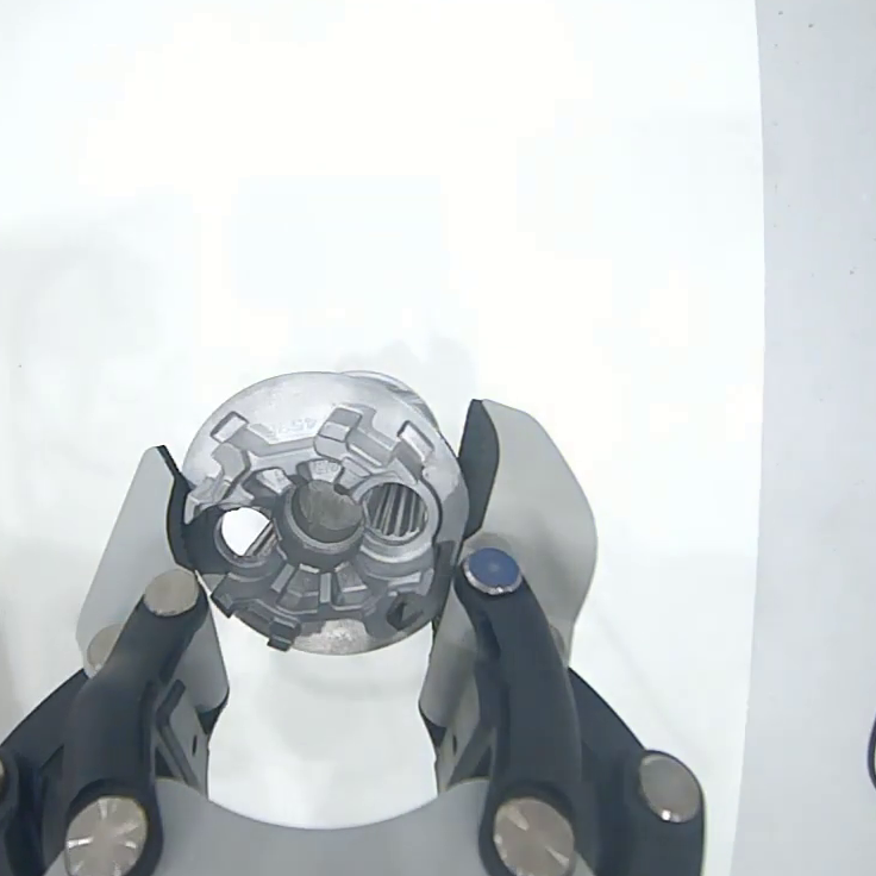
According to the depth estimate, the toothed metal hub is 0.10 meters from the camera.
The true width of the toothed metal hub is 0.05 meters.
